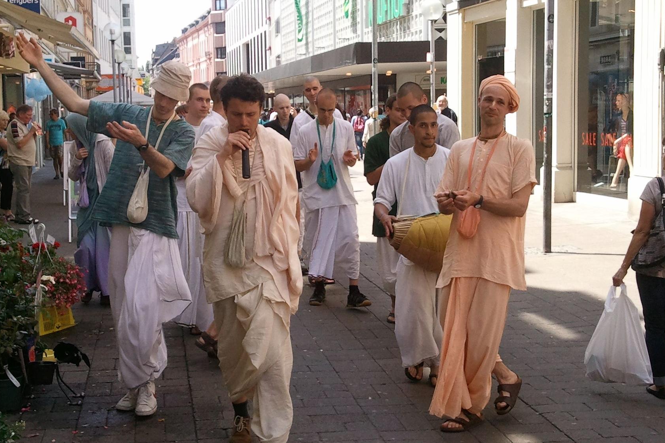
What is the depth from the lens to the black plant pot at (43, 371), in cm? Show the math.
Edges: (26, 365), (56, 365)
Actual size across the line of sight ≈ 18.1 cm
Size in pixels = 56 − 26 = 30 px
Focal length ≈ 990 px
Depth = focal length × actual size / size in pixels = 990 × 18.1 / 30 = 597.3 cm
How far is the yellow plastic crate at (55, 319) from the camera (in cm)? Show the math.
Edges: (38, 323), (76, 323)
Actual size across the line of sight ≈ 29.6 cm
Size in pixels = 76 − 38 = 38 px
Depth = focal length × actual size / size in pixels = 990 × 29.6 / 38 = 771.2 cm
